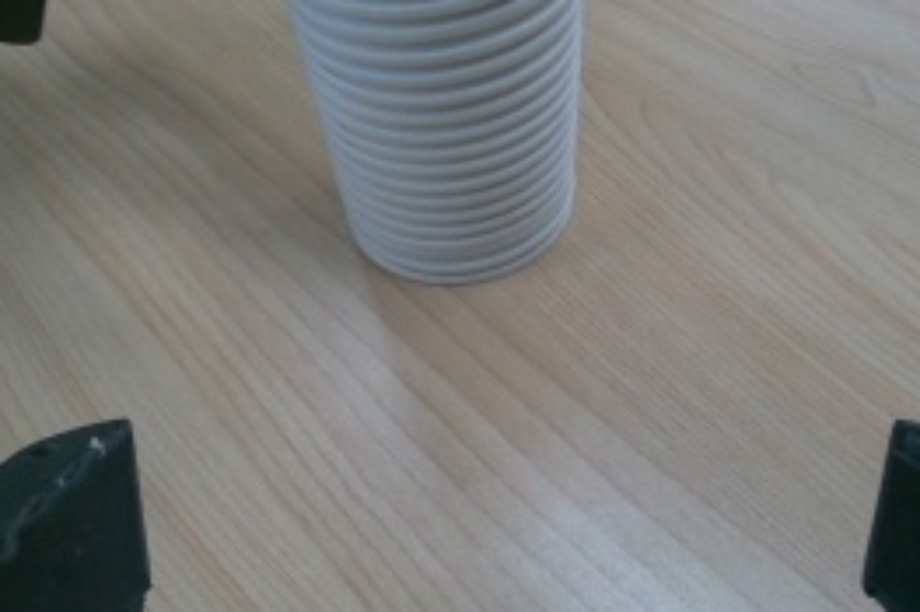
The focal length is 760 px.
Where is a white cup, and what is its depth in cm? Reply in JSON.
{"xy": [439, 61], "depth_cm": 16.2}
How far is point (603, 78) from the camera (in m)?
0.27
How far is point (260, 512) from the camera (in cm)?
19.6
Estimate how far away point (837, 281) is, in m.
0.21
